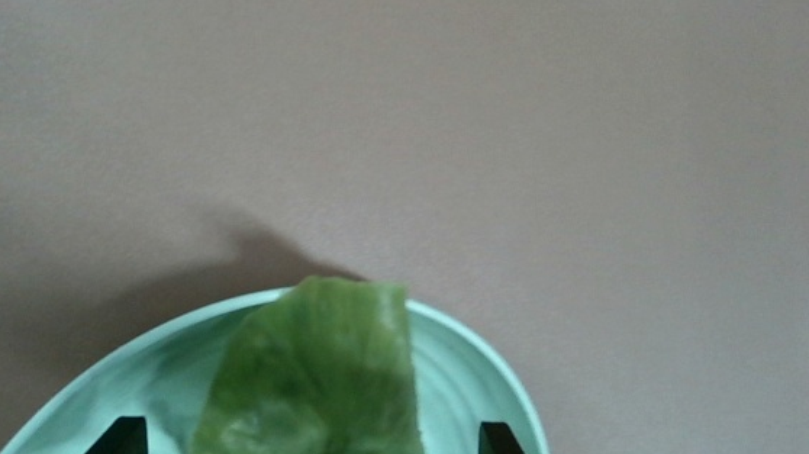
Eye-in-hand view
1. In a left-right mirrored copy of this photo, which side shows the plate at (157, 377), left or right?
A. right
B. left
A
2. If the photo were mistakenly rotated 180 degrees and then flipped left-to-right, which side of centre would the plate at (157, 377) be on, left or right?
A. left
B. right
A
